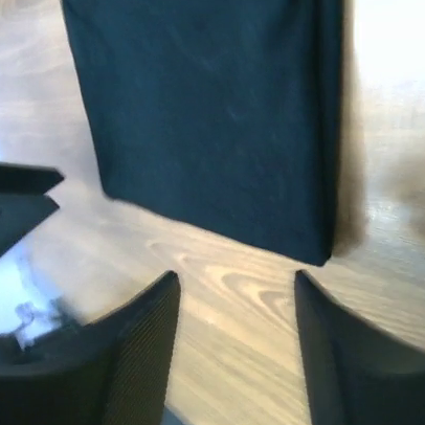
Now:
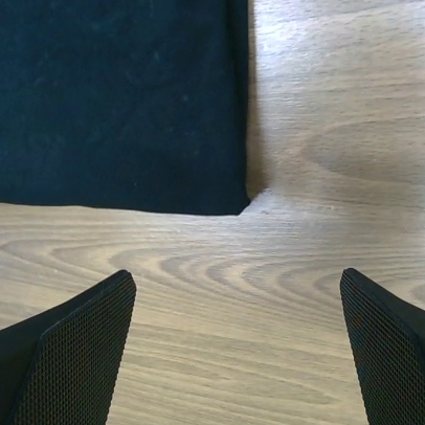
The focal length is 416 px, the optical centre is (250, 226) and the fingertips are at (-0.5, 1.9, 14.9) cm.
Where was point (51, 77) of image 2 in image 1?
[173, 110]
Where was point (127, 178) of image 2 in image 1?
[226, 208]
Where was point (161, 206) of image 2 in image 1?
[254, 240]
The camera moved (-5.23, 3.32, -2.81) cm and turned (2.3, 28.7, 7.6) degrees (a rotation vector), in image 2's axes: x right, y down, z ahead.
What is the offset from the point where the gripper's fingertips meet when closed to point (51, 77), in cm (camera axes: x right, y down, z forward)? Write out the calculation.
In image 1: (173, 110)
Lens distortion: small
Corrected for the turn = (173, 110) rotated by (-2.3, -28.7, -7.6) degrees = (-106, 129)
Parallax in x = -106 - 51 = -157 px
Pixels from centre = -106 - 250 = -356 px
Depth = (focal length * move right - pixels from centre * move ahead) / parallax = (416 * (-5.23) - (-356) * (-2.81)) / (-157) = (-2175.68 - 1000.36) / (-157) = -3176.04 / (-157) = 20.2 cm
Right of the camera = (x - centre x) * depth / focal length = (51 - 250) * 20.2 / 416 = -9.7 cm
Down from the camera = (y - centre y) * depth / focal length = (77 - 226) * 20.2 / 416 = -7.2 cm
From the fingertips = (right, down, depth) - fingertips = (-9.7, -7.2, 20.2) - (-0.5, 1.9, 14.9) = (-9.2, -9.1, 5.3) cm
If I closed now, would that point be between the fingertips? no
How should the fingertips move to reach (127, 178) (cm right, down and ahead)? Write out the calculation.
In image 1: (226, 208)
Lens distortion: small
Corrected for the turn = (226, 208) rotated by (-2.3, -28.7, -7.6) degrees = (-11, 243)
Parallax in x = -11 - 127 = -138 px
Pixels from centre = -11 - 250 = -261 px
Depth = (focal length * move right - pixels from centre * move ahead) / parallax = (416 * (-5.23) - (-261) * (-2.81)) / (-138) = (-2175.68 - 733.41) / (-138) = -2909.09 / (-138) = 21.1 cm
Right of the camera = (x - centre x) * depth / focal length = (127 - 250) * 21.1 / 416 = -6.2 cm
Down from the camera = (y - centre y) * depth / focal length = (178 - 226) * 21.1 / 416 = -2.4 cm
From the fingertips = (right, down, depth) - fingertips = (-6.2, -2.4, 21.1) - (-0.5, 1.9, 14.9) = (-5.7, -4.3, 6.2) cm
If I closed now, would that point be between the fingertips? no
